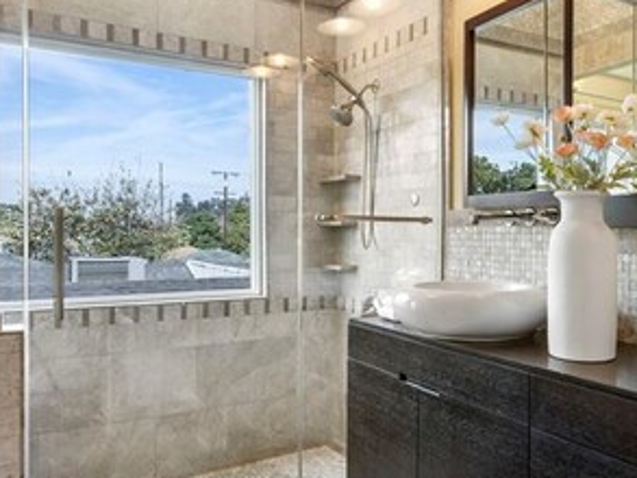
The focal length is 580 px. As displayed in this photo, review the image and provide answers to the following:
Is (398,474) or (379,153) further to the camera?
(379,153)

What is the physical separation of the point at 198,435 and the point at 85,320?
29.0 inches

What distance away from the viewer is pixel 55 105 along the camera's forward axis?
99.8 inches

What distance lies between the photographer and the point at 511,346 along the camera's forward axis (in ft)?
4.93

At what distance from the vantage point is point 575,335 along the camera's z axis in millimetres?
1307

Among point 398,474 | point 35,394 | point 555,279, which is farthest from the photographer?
point 35,394

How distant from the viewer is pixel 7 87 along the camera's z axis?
2325mm

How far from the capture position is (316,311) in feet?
9.09

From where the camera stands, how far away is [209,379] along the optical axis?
282 cm

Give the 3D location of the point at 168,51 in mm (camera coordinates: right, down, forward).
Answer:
(-646, -839, 2720)

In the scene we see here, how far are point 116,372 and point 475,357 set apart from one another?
70.5 inches

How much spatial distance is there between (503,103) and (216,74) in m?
1.37

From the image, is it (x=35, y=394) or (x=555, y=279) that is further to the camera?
(x=35, y=394)

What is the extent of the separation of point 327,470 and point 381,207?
46.2 inches

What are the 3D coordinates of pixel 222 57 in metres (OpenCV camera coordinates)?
(-0.42, -0.84, 2.78)

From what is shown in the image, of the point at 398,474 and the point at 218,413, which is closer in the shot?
the point at 398,474

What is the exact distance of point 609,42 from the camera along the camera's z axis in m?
1.63

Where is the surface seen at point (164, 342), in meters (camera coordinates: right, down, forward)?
(-0.68, 0.47, 2.76)

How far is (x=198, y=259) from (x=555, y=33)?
1815 mm

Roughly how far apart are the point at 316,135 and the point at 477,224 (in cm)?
99

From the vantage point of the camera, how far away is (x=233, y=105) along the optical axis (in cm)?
282

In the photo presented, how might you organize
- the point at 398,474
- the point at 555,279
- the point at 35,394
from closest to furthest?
the point at 555,279 → the point at 398,474 → the point at 35,394

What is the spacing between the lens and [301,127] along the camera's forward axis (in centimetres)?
282
